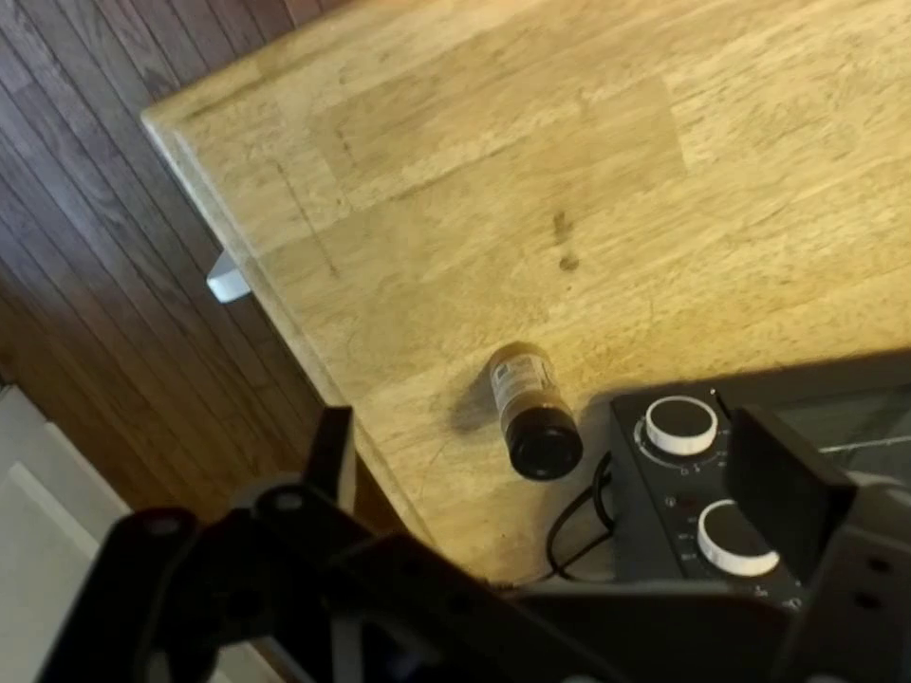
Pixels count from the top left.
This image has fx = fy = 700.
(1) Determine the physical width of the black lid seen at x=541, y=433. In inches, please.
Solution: about 1.6 inches
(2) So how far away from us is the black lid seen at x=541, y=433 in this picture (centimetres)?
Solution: about 40.3 centimetres
